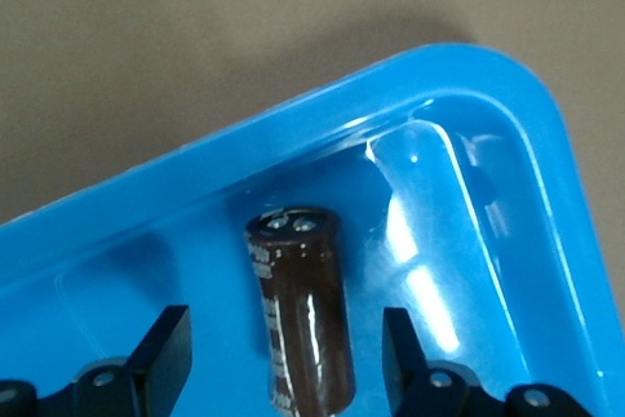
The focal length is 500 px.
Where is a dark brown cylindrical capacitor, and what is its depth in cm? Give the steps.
Location: (291, 240)
Endpoints: (265, 318), (344, 310)
Apparent size = √((344 - 265)² + (318 - 310)²) = 79 px
Physical size ≈ 2.4 cm
Depth = focal length · physical size / apparent size = 500 · 2.4 / 79 = 15.2 cm
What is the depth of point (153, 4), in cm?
15.0
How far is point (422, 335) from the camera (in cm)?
18.2
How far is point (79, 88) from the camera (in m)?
0.15
